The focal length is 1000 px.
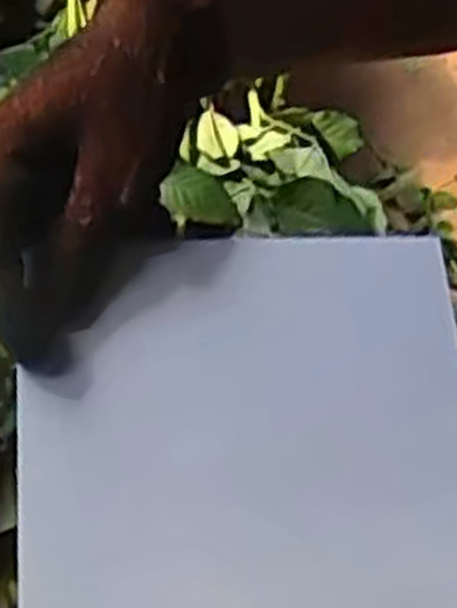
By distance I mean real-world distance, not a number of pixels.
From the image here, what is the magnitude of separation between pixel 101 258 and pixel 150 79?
0.07m

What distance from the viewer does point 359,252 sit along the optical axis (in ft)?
1.24

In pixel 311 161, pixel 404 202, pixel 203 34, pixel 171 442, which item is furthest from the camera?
pixel 404 202

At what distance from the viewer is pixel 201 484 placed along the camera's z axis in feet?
1.09

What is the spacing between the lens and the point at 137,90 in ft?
1.15

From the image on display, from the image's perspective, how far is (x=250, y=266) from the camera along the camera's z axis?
14.57 inches

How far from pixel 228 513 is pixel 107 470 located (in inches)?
1.67

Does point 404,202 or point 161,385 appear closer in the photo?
point 161,385

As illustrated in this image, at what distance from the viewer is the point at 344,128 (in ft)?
2.14

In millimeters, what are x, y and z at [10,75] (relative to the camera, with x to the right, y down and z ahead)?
(-158, -165, 715)

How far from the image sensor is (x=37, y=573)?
1.028 ft

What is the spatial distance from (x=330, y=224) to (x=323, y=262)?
7.28 inches

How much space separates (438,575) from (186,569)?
8.2 cm

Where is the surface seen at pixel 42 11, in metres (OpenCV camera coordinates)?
(-0.152, -0.239, 0.814)

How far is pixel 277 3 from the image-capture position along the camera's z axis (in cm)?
39.9

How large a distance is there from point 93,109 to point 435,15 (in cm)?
17.5

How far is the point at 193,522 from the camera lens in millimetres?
328

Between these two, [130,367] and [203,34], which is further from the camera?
[203,34]

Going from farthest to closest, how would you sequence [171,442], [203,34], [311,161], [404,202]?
1. [404,202]
2. [311,161]
3. [203,34]
4. [171,442]

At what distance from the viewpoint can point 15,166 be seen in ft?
1.10

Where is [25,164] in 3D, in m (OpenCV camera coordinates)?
(-0.069, -0.047, 0.336)

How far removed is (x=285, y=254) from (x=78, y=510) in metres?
0.12

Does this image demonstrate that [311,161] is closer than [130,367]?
No
